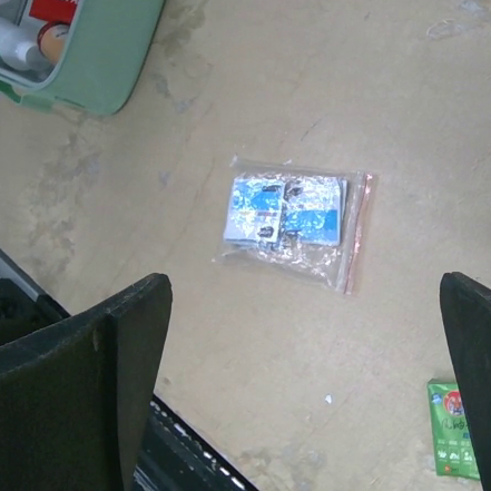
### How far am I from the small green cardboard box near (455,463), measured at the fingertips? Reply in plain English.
The separation between the fingertips and the small green cardboard box near (455,463) measures 20.8 centimeters.

